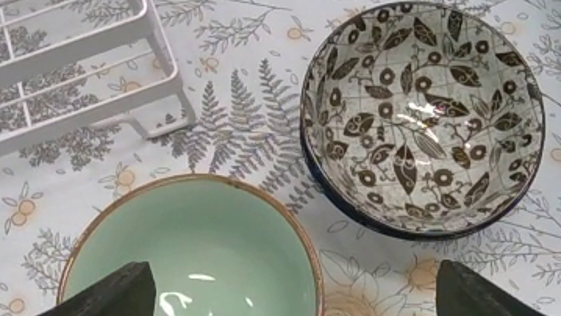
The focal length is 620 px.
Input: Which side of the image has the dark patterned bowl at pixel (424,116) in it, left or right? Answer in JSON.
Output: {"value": "right"}
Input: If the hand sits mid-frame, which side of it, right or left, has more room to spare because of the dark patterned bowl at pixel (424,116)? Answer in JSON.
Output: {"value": "left"}
